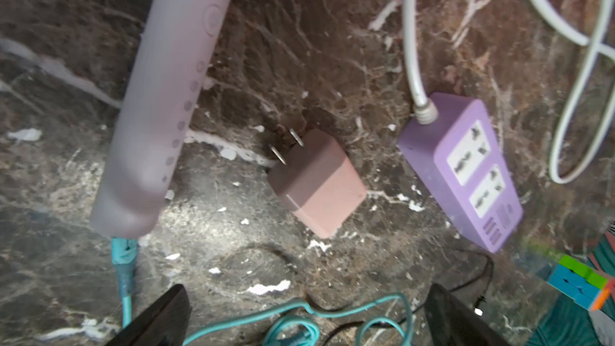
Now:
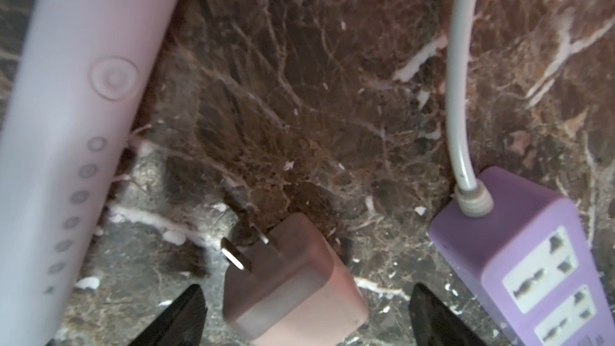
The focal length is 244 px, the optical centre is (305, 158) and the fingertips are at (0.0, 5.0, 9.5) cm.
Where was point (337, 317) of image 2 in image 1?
[349, 192]
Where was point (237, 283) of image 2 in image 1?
[282, 174]
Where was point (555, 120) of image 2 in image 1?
[471, 57]
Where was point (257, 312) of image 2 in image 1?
[300, 188]
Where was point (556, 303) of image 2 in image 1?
[481, 177]
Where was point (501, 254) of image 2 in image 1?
[444, 139]
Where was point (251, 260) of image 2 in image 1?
[289, 159]
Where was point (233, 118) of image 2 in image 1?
[267, 58]
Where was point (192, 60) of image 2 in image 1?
[240, 15]
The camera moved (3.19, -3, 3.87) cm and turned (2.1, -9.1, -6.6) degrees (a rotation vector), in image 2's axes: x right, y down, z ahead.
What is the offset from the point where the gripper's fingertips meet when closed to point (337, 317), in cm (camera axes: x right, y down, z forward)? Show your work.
In image 1: (349, 192)
Lens distortion: small
Corrected for the turn = (349, 192) rotated by (-2.1, 9.1, 6.6) degrees = (386, 210)
Disparity in y = 210 - 317 = -107 px
Pixels from centre = 210 - 158 = 52 px
Depth = (focal length · move down - pixels from centre · move ahead) / disparity = (244 · (-3) - 52 · 3.87) / (-107) = (-732 - 201.24) / (-107) = -933.24 / (-107) = 8.7 cm
Right of the camera ≈ 1.2 cm
Down from the camera ≈ 5.3 cm
From the fingertips = (right, down, depth) - fingertips = (1.2, 5.3, 8.7) - (0.0, 5.0, 9.5) = (1.2, 0.3, -0.8) cm
Between the fingers? yes
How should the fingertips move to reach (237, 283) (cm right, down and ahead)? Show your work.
In image 1: (282, 174)
Lens distortion: small
Corrected for the turn = (282, 174) rotated by (-2.1, 9.1, 6.6) degrees = (319, 182)
Disparity in y = 182 - 283 = -101 px
Pixels from centre = 182 - 158 = 24 px
Depth = (focal length · move down - pixels from centre · move ahead) / disparity = (244 · (-3) - 24 · 3.87) / (-101) = (-732 - 92.88) / (-101) = -824.88 / (-101) = 8.2 cm
Right of the camera ≈ -2.3 cm
Down from the camera ≈ 3.9 cm
From the fingertips = (right, down, depth) - fingertips = (-2.3, 3.9, 8.2) - (0.0, 5.0, 9.5) = (-2.3, -1.1, -1.3) cm
Between the fingers? maybe
